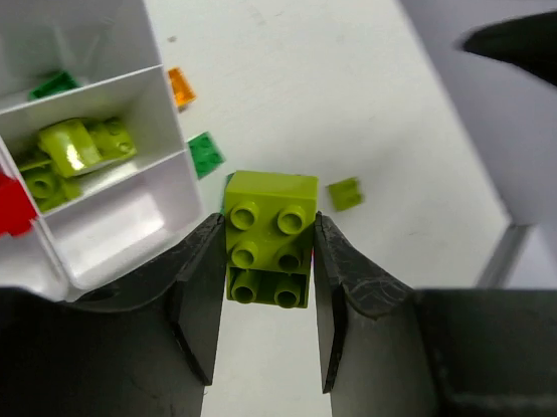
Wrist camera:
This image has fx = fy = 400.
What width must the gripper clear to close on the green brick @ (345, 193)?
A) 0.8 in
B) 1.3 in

B

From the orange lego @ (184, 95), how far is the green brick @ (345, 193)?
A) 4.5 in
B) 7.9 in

B

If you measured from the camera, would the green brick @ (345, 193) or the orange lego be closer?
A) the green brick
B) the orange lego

B

